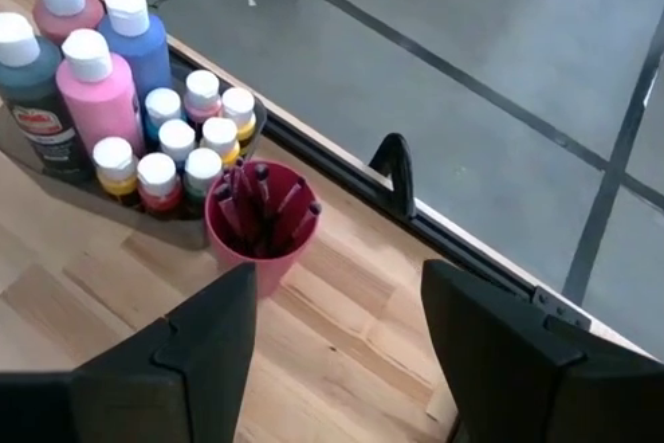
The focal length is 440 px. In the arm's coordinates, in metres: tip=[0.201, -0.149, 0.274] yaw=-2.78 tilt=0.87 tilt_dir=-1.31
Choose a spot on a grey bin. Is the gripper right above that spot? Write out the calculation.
Grey bin: pixel (16, 141)
Going straight down, the gripper lands at: (274, 388)
Error right in the picture ≈ -0.220 m
Error up in the picture ≈ 0.170 m
Picture right, in the arm's axes = (cos(yaw), sin(yaw)) = (cos(-2.78), sin(-2.78)) = (-0.935, -0.354)
Picture up, in the arm's axes = (-sin(yaw), cos(yaw)) = (0.354, -0.935)
Move = error right × picture right + error up × picture up = -0.220 × (-0.935, -0.354) + 0.170 × (0.354, -0.935) = (0.266, -0.081) m
Target = tip + move = (0.201, -0.149) + (0.266, -0.081) = (0.467, -0.230) m
Distance to move = √(0.266² + (-0.081)²) = 0.278 m
Lined up (within 0.02 m)? 0.278 ≥ 0.02, so no
